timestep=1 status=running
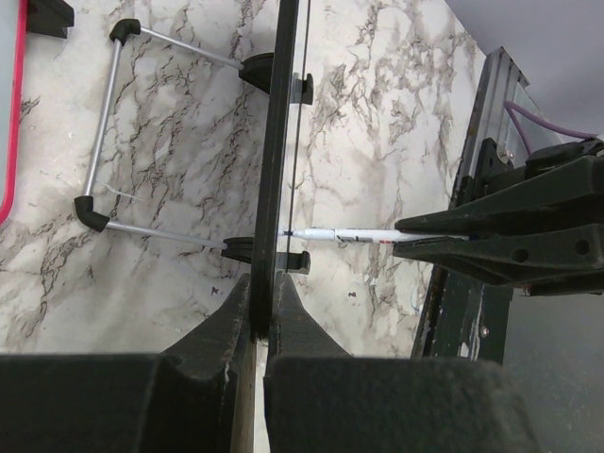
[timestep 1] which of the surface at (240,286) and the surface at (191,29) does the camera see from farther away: surface at (191,29)
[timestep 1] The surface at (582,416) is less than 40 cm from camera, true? nope
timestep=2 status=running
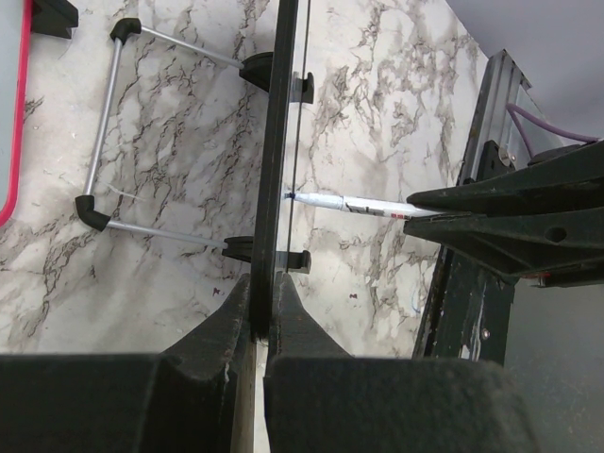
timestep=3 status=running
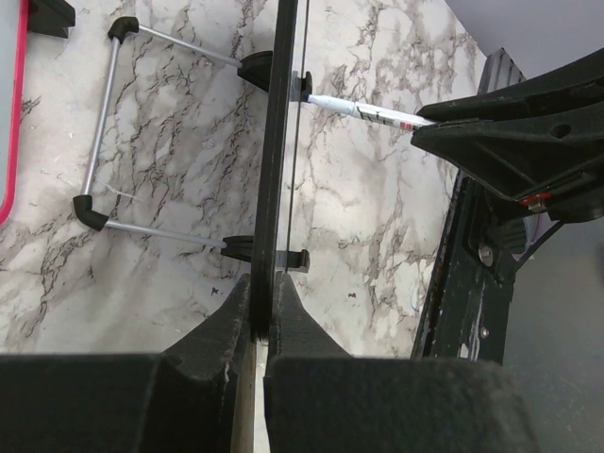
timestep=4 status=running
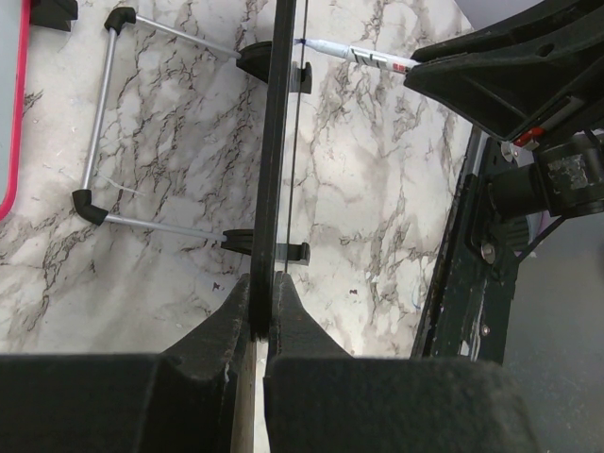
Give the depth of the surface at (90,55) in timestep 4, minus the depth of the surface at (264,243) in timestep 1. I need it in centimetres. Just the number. 16.1
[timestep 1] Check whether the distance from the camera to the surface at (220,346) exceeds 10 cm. nope
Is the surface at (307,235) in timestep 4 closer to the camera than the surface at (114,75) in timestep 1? nope
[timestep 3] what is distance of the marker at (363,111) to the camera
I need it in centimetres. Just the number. 25.8
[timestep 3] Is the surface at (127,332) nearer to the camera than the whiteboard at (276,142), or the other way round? whiteboard at (276,142)
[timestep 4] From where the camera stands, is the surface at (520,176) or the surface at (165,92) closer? surface at (165,92)
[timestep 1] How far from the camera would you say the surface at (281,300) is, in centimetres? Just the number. 11.1
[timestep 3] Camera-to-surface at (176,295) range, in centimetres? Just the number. 27.6
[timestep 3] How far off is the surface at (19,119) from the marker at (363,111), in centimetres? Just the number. 20.5
